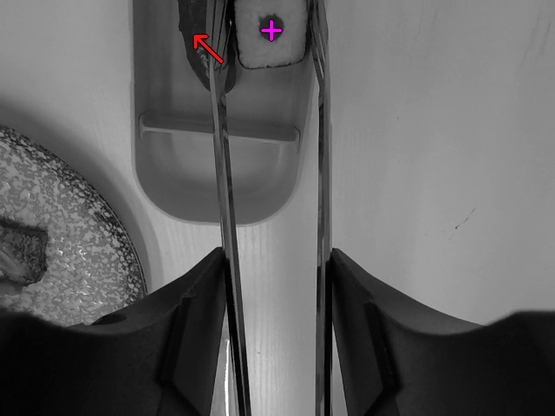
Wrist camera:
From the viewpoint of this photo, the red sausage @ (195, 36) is 186 millimeters away.
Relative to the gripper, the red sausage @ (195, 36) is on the left.
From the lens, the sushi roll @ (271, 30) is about 182 millimeters away.
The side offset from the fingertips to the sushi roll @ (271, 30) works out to 3 millimeters left.
